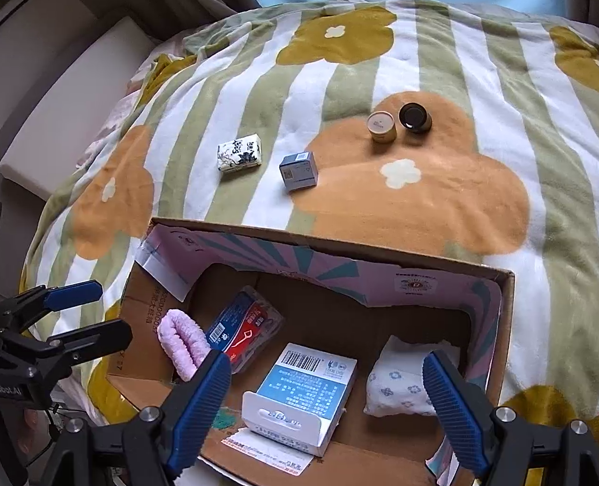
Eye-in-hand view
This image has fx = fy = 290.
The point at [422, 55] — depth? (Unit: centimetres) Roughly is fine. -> 37 centimetres
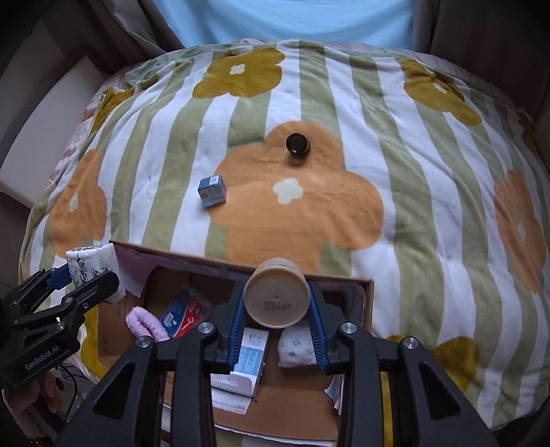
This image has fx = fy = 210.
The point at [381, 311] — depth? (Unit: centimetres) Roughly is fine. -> 23 centimetres
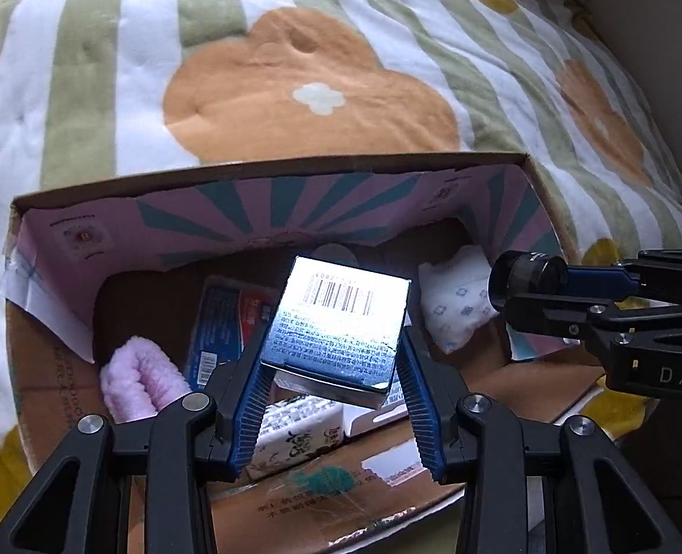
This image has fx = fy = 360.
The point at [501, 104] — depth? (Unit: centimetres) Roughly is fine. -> 39 centimetres
